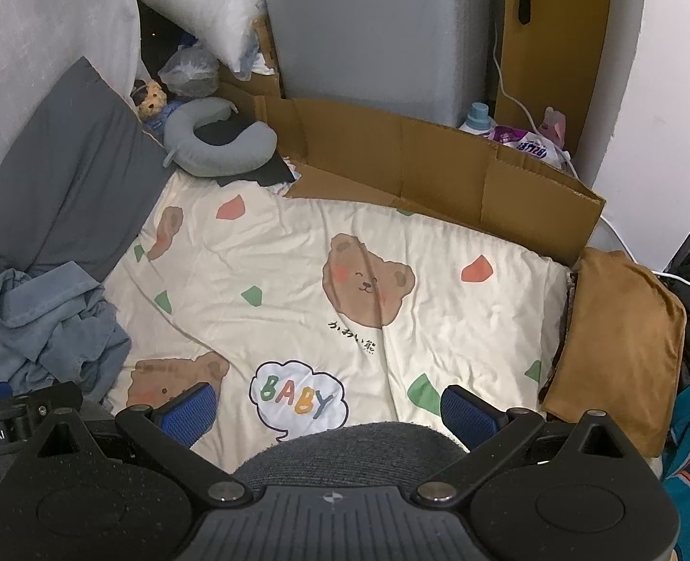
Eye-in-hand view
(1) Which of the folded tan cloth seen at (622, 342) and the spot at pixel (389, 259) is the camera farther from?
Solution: The spot at pixel (389, 259).
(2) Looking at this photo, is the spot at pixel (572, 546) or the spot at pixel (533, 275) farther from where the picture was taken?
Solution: The spot at pixel (533, 275).
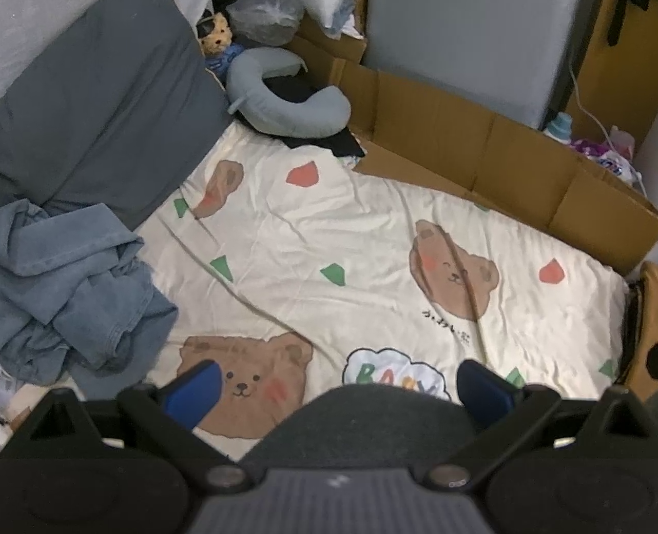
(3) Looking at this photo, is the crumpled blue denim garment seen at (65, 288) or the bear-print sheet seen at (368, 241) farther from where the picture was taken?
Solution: The bear-print sheet.
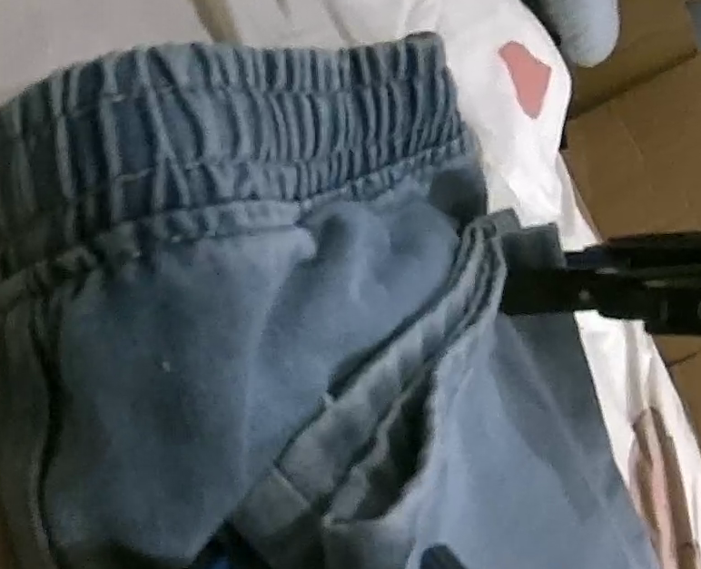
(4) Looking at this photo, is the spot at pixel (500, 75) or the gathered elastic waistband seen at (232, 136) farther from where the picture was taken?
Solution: The spot at pixel (500, 75).
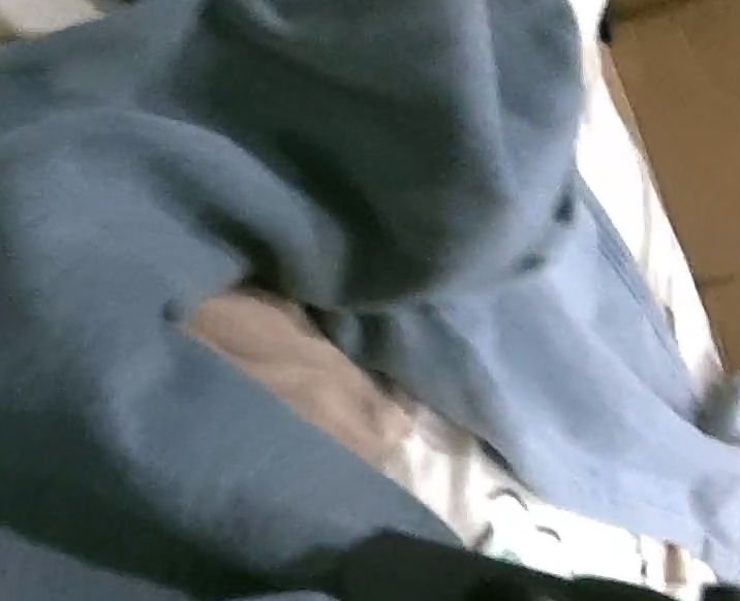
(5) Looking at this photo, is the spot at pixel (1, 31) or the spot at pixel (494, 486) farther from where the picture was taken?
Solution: The spot at pixel (494, 486).
